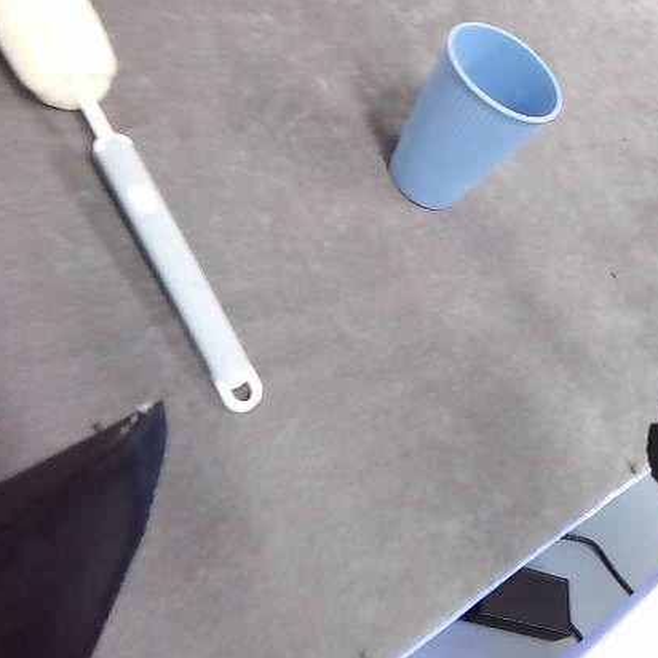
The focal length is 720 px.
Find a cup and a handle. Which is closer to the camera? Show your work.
Cup: pixel (508, 77), depth ≈ 49.3 cm
Handle: pixel (235, 380), depth ≈ 35.4 cm
Depths: 35.4 < 49.3
Answer: handle
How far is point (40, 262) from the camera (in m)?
0.349
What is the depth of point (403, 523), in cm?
36.4
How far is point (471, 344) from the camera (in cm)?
45.2
